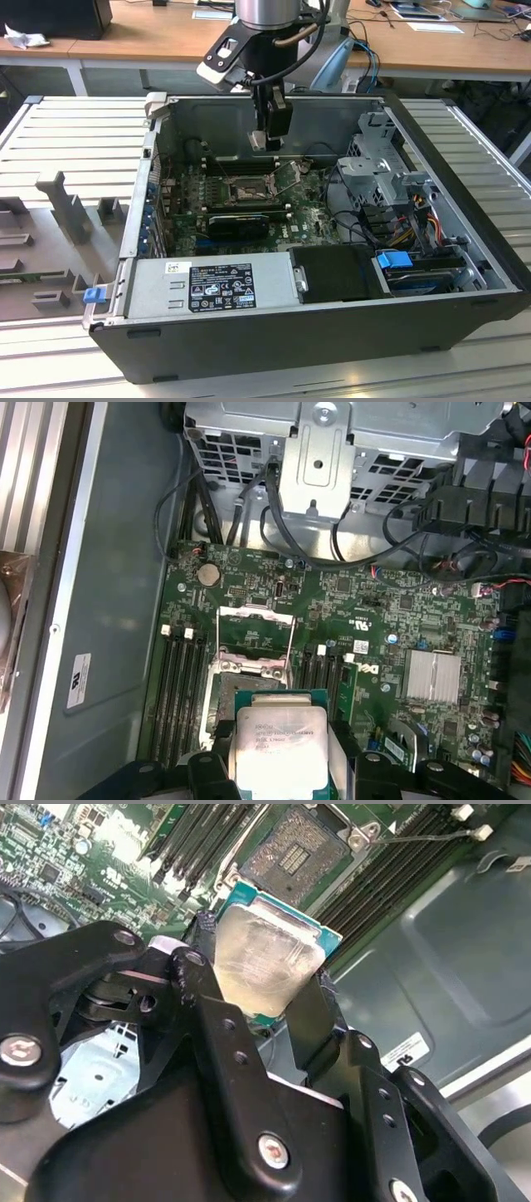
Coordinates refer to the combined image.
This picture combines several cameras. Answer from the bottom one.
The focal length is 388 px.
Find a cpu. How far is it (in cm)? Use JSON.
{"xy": [267, 961], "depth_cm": 14.5}
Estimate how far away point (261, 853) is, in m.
0.261
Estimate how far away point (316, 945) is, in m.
0.142
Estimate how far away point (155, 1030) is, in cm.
10.9
